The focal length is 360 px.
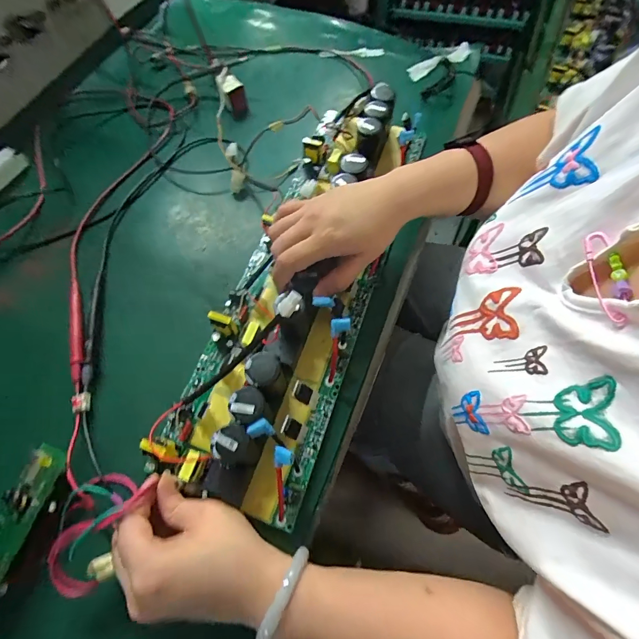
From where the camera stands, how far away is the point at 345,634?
0.24 metres

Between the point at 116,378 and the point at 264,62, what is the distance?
48.9 cm

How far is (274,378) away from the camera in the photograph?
29.6 cm

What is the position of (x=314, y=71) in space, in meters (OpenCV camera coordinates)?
(-0.007, -0.367, 0.530)

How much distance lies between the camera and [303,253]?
310 millimetres

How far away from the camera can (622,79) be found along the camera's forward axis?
24.2cm

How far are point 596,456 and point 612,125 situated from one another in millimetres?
204

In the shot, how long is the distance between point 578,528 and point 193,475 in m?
0.26

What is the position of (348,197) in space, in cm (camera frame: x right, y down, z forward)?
(2.6, -11.0, 32.3)

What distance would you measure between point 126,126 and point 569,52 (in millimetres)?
820

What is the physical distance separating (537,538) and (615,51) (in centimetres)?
86.5

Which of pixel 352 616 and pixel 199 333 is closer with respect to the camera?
pixel 352 616

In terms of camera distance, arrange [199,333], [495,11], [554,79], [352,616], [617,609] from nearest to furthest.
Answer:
[617,609] → [352,616] → [199,333] → [554,79] → [495,11]

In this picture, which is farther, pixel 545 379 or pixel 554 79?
pixel 554 79

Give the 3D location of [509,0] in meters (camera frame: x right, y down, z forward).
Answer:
(0.619, -1.037, 1.163)

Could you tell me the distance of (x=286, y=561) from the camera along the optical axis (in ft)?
0.83

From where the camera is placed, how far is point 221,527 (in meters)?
0.26

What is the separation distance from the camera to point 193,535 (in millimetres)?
250

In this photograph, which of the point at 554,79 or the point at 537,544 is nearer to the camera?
the point at 537,544

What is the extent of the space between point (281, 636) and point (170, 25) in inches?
30.22

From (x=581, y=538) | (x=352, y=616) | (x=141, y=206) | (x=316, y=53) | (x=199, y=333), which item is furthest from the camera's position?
(x=316, y=53)

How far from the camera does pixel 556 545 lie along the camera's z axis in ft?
0.66

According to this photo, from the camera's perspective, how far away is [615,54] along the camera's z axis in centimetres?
65.8
